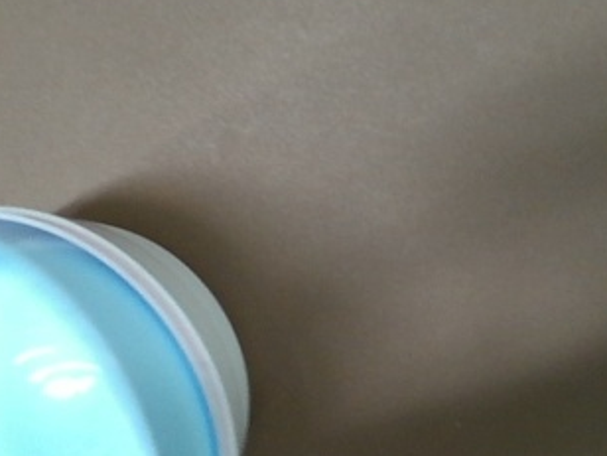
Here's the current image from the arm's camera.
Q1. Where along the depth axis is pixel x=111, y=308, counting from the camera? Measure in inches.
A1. 6.6in

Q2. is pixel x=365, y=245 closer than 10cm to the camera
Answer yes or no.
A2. no

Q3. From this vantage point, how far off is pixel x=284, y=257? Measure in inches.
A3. 8.5in

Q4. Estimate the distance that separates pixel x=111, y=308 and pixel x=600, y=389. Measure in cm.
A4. 12.6cm

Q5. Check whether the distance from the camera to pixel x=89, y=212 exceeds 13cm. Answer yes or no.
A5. yes

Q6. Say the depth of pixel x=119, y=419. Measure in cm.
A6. 20.7cm

